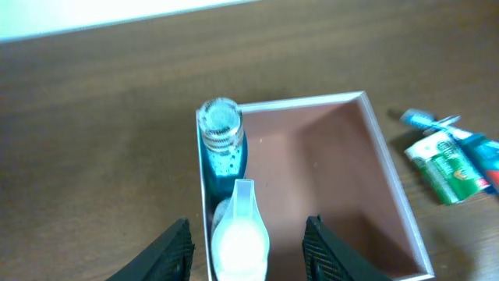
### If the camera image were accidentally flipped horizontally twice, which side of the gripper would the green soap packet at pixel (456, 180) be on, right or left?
right

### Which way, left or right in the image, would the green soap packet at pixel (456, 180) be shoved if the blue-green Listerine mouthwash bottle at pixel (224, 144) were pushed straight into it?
right

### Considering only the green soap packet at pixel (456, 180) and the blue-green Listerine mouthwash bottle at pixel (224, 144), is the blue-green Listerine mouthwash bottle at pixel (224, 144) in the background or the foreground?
the foreground

